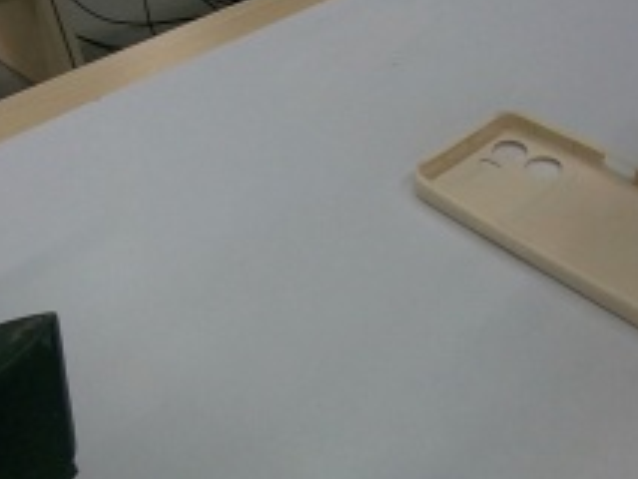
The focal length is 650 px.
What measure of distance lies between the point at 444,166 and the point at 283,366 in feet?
0.484

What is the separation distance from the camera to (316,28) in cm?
48.7

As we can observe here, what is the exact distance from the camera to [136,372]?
24.9 cm

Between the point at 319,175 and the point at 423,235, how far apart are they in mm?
71

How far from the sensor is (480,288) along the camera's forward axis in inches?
10.81

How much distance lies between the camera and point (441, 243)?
0.299m

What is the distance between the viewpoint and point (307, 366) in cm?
24.8

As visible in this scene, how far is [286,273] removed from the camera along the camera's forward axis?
28.9 centimetres

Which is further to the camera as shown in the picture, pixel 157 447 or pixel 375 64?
pixel 375 64

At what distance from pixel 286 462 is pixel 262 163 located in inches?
7.24

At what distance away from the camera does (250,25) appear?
1.797 feet

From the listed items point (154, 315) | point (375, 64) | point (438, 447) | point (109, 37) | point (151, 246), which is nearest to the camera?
point (438, 447)

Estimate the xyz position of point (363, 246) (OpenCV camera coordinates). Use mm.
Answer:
(21, 4, 299)

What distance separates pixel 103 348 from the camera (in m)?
0.260

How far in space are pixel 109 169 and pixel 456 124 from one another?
19.6 cm

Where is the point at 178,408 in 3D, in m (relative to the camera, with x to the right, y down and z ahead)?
(-0.052, 0.062, 0.236)

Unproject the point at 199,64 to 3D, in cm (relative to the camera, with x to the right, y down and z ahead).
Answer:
(-8.1, -11.9, 45.5)

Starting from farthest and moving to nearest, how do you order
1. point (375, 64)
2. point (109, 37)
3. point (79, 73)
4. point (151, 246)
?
1. point (109, 37)
2. point (79, 73)
3. point (375, 64)
4. point (151, 246)

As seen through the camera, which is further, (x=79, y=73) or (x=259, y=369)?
(x=79, y=73)

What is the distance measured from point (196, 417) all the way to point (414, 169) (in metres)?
0.179

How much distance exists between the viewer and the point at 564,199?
0.316m

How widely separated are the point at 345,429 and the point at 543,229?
14.0cm
